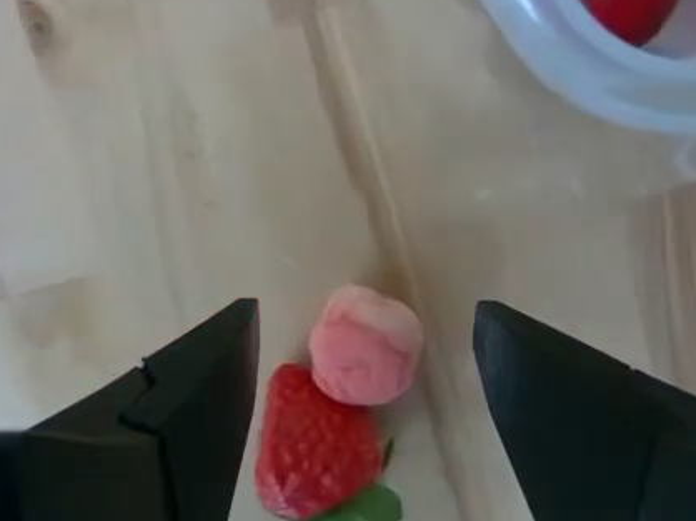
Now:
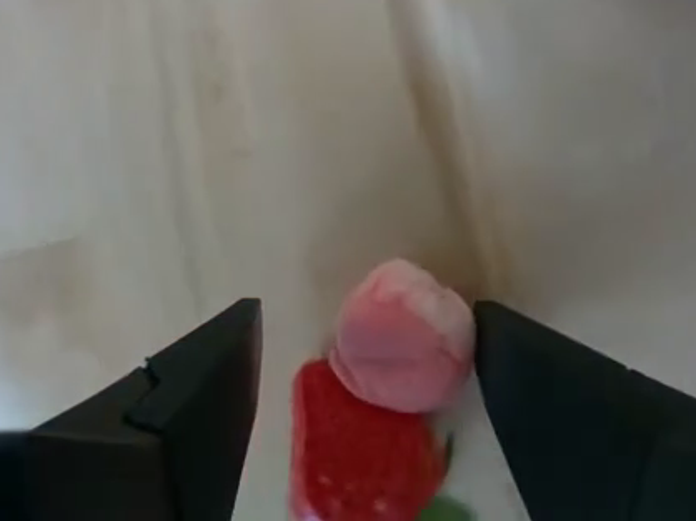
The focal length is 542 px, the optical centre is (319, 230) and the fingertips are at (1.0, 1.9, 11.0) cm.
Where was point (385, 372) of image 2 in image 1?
[351, 372]
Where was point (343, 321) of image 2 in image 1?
[316, 331]
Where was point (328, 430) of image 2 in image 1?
[294, 418]
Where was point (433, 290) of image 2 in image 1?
[387, 307]
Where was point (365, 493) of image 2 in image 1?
[321, 467]
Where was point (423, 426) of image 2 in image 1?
[367, 414]
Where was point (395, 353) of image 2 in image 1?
[360, 357]
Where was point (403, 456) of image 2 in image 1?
[351, 440]
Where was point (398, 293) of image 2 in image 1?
[360, 310]
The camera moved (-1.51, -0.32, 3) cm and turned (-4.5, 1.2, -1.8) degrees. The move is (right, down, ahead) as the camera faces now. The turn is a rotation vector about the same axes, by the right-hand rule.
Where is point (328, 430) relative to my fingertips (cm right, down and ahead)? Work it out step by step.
Same point in image 1: (294, 418)
Lens distortion: small
Corrected for the turn = (294, 418) rotated by (4.5, -1.2, 1.8) degrees = (278, 371)
Shift in y = 371 − 430 = -59 px
Pixels from centre = 371 − 230 = 141 px
Depth = (focal length × move down − pixels from centre × move ahead) ÷ shift = (542 × (-0.32) − 141 × 3) ÷ (-59) = (-173.44 − 423) ÷ (-59) = -596.44 ÷ (-59) = 10.1 cm
Right of the camera = (x − centre x) × depth ÷ focal length = (328 − 319) × 10.1 ÷ 542 = 0.2 cm
Down from the camera = (y − centre y) × depth ÷ focal length = (430 − 230) × 10.1 ÷ 542 = 3.7 cm
From the fingertips = (right, down, depth) − fingertips = (0.2, 3.7, 10.1) − (1.0, 1.9, 11.0) = (-0.8, 1.8, -0.9) cm
Between the fingers? maybe
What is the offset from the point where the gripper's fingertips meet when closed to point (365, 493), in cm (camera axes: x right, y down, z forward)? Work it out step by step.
Same point in image 1: (321, 467)
Lens distortion: small
Corrected for the turn = (321, 467) rotated by (4.5, -1.2, 1.8) degrees = (303, 418)
Shift in y = 418 − 493 = -75 px
Pixels from centre = 418 − 230 = 188 px
Depth = (focal length × move down − pixels from centre × move ahead) ÷ shift = (542 × (-0.32) − 188 × 3) ÷ (-75) = (-173.44 − 564) ÷ (-75) = -737.44 ÷ (-75) = 9.8 cm
Right of the camera = (x − centre x) × depth ÷ focal length = (365 − 319) × 9.8 ÷ 542 = 0.8 cm
Down from the camera = (y − centre y) × depth ÷ focal length = (493 − 230) × 9.8 ÷ 542 = 4.8 cm
From the fingertips = (right, down, depth) − fingertips = (0.8, 4.8, 9.8) − (1.0, 1.9, 11.0) = (-0.2, 2.9, -1.2) cm
Between the fingers? no
